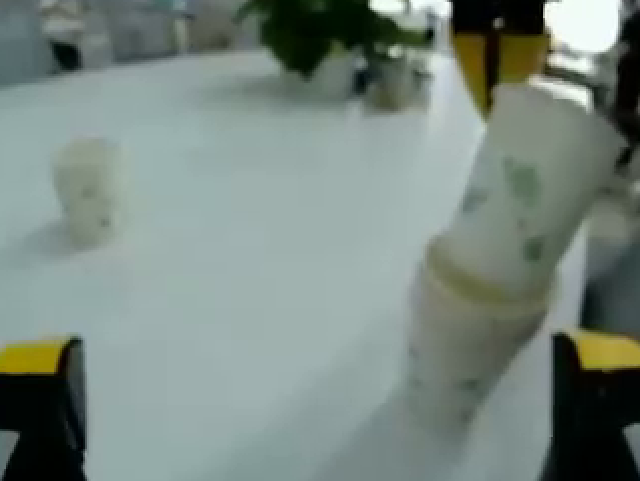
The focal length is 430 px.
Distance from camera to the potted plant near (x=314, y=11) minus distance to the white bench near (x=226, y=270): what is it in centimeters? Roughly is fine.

Approx. 36 cm

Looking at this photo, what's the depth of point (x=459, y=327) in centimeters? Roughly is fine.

Approx. 18 cm

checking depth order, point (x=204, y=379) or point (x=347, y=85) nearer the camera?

Point (x=204, y=379)

